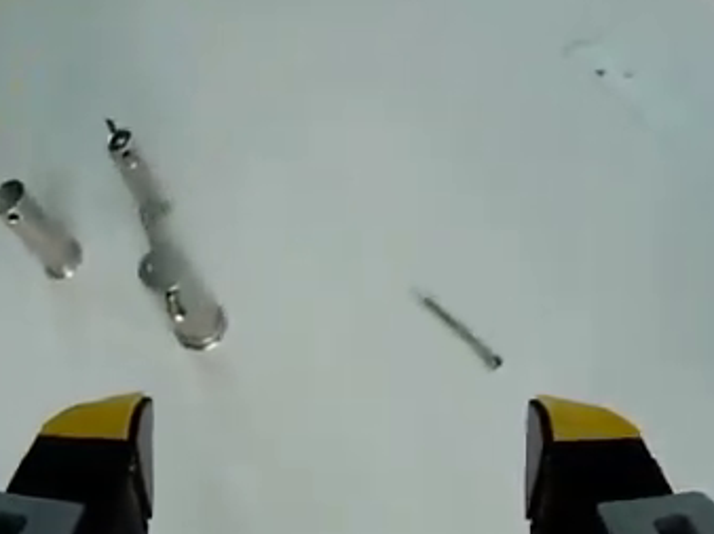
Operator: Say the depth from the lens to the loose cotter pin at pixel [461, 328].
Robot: 21.9 cm
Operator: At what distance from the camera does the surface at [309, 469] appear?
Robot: 18.3 cm
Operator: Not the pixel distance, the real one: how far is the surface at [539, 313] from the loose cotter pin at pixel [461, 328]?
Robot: 4.6 cm
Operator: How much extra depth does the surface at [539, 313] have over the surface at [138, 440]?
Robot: 14.5 cm
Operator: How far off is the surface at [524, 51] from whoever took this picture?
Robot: 33.0 cm
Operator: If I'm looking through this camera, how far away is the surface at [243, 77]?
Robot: 28.9 cm
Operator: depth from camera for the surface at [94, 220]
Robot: 22.8 cm
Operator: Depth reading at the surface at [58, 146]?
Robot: 25.0 cm
